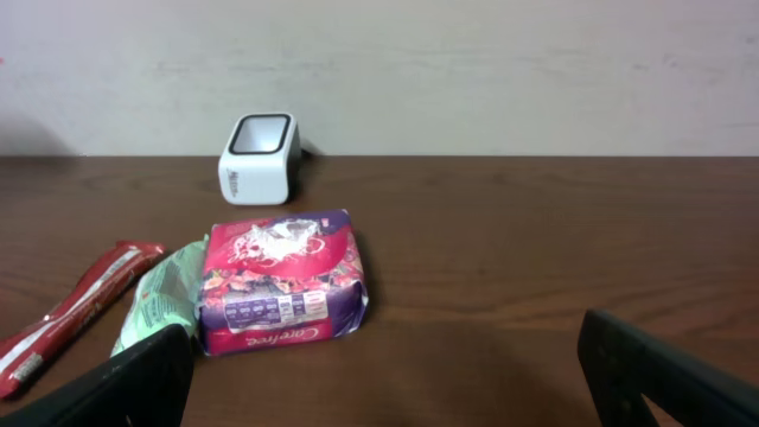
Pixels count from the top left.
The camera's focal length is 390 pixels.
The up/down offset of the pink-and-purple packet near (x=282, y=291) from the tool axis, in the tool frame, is 9.9 cm down.
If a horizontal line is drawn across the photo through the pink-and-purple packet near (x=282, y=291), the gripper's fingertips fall below it.
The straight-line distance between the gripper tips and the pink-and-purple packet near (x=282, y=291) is 20.1 cm.
